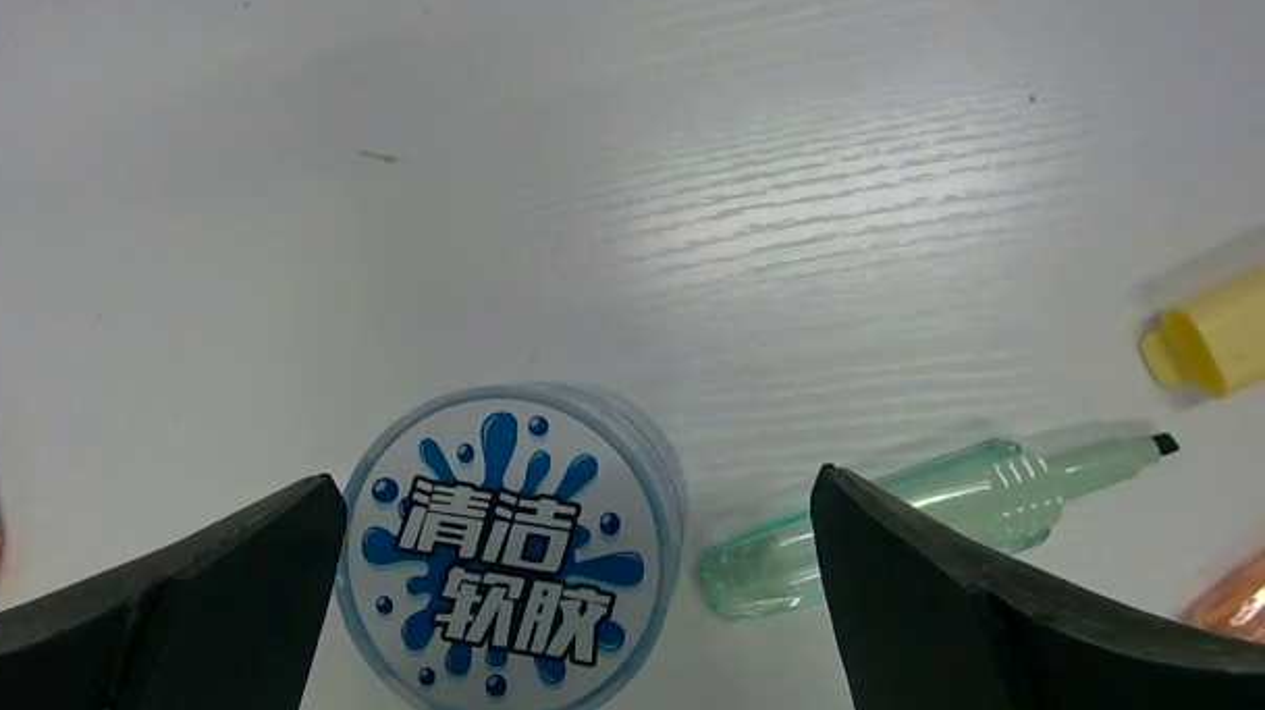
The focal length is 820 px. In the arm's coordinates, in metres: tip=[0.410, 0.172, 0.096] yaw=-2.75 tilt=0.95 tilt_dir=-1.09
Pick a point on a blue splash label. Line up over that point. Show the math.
Blue splash label: at (505, 586)
Going straight down, the gripper lands at: (575, 491)
Offset right in the image ≈ -0.012 m
Offset up in the image ≈ -0.017 m
Image right, in the arm's axes = (cos(yaw), sin(yaw)) = (cos(-2.75), sin(-2.75)) = (-0.924, -0.382)
Image up, in the arm's axes = (-sin(yaw), cos(yaw)) = (0.382, -0.924)
Move = offset right × image right + offset up × image up = -0.012 × (-0.924, -0.382) + (-0.017) × (0.382, -0.924) = (0.005, 0.020) m
New position = tip + move = (0.410, 0.172) + (0.005, 0.020) = (0.415, 0.192) m
Length of the move = √(0.005² + 0.020²) = 0.021 m
Lined up before the move (within 0.02 m)? 0.021 ≥ 0.02, so no
